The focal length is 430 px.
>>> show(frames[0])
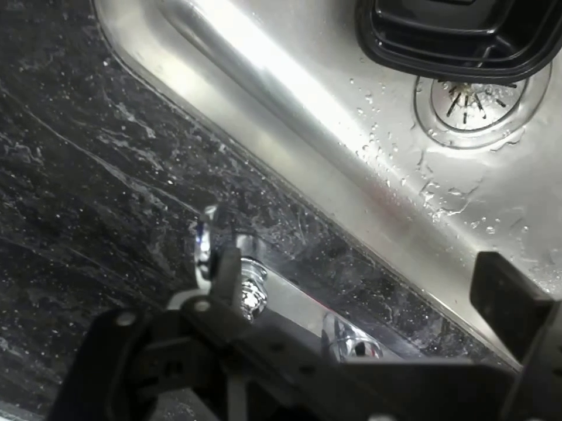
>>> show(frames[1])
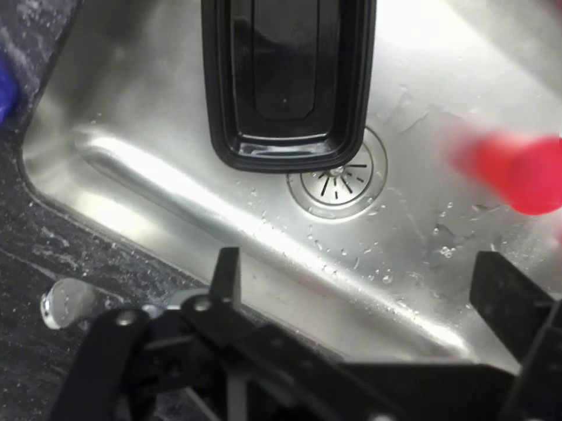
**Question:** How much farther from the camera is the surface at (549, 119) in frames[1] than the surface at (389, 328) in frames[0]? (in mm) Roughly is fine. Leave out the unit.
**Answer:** 151

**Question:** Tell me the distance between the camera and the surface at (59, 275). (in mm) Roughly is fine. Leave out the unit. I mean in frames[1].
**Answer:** 358

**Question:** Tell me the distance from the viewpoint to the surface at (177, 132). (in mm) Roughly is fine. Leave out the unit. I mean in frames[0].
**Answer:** 226

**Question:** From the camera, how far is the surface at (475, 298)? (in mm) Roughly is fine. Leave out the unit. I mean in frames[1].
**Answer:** 157

